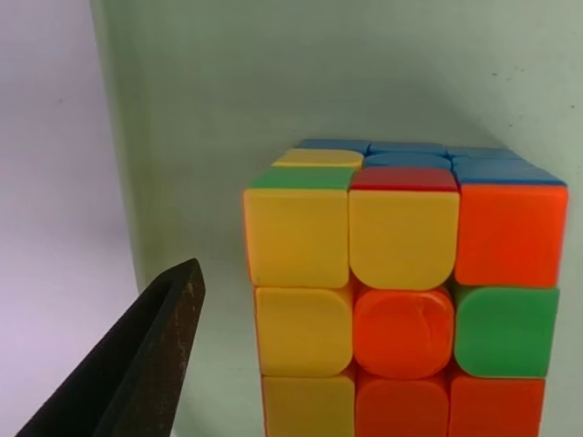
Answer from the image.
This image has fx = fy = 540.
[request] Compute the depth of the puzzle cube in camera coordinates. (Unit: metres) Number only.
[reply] 0.101
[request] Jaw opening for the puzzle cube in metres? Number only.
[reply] 0.018
